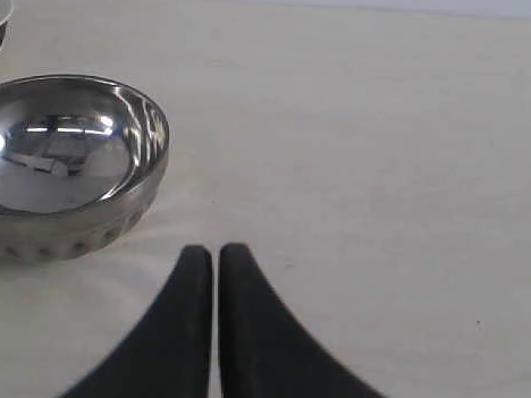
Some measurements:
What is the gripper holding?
The gripper isn't holding anything.
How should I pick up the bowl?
Grip it by the rim with one finger inside and one outside, then lift it level.
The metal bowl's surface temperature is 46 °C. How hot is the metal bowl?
46 °C
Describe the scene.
A shiny metal bowl sits at the left on a pale tabletop, partly cut off by the edge of the photo. Dark gripper fingers reach in from the bottom, and a bit of another object shows in the top left corner. The rest of the table is clear.
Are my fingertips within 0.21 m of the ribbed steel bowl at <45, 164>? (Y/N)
N
